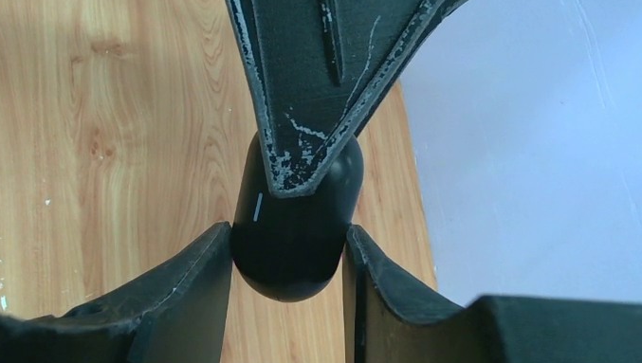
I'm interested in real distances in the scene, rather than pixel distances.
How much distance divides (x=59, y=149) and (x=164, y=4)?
0.577 ft

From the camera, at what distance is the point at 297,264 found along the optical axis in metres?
0.13

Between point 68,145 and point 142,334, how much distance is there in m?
0.28

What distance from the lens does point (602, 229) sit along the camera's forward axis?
1.460 ft

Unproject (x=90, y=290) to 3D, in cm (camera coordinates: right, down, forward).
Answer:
(-16.6, 7.9, 28.1)

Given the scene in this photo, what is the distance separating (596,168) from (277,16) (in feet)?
1.52

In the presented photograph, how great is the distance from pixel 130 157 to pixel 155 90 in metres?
0.07

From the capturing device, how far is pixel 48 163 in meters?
0.28

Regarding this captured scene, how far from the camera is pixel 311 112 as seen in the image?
0.368 ft

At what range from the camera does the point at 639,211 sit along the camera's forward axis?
0.42 m

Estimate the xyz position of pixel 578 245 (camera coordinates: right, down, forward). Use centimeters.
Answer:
(28.2, 7.1, 45.9)

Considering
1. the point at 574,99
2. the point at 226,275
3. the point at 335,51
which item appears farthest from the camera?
the point at 574,99

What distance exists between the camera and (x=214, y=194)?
0.37 metres

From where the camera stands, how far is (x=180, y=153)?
0.35 m

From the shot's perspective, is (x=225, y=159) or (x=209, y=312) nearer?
(x=209, y=312)

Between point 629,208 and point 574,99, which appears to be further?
point 574,99

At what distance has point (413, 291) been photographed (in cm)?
8.6

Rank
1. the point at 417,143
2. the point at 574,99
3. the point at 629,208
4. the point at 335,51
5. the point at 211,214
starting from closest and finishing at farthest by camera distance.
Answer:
the point at 335,51
the point at 211,214
the point at 629,208
the point at 574,99
the point at 417,143

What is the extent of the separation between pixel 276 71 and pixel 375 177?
1.421 feet

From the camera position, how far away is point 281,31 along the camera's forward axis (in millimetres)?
106

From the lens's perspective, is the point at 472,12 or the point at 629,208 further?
the point at 472,12

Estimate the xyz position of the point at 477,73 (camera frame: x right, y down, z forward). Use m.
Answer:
(0.206, -0.143, 0.552)

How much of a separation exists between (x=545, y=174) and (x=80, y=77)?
0.49 m
